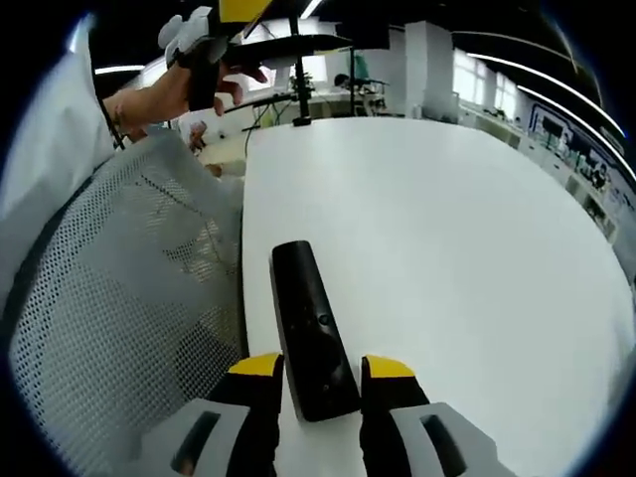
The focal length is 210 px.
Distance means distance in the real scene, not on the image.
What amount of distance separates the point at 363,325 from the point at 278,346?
66 millimetres

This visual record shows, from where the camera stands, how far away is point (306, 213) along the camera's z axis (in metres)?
0.251

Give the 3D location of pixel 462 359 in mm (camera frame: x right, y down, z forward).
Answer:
(113, 83, 121)

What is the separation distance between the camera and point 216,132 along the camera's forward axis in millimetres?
2845

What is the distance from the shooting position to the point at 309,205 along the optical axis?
263mm

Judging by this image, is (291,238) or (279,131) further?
(279,131)

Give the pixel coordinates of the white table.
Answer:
(466,247)

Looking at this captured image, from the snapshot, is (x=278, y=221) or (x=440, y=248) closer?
(x=440, y=248)

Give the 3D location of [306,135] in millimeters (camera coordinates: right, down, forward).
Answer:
(-35, -312, 491)

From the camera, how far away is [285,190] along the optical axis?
0.959ft

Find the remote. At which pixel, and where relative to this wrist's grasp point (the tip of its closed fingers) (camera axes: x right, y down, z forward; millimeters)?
(312, 330), offset (-16, -3, 8)

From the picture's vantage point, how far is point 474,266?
0.179 meters

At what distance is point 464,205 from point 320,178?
0.227 m

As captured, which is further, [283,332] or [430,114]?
[430,114]

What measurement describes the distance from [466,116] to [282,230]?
2753mm

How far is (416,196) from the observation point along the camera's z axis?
0.268m

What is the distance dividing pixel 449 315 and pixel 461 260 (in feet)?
0.232

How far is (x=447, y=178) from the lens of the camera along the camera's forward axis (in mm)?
307

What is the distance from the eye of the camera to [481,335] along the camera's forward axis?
0.131 meters
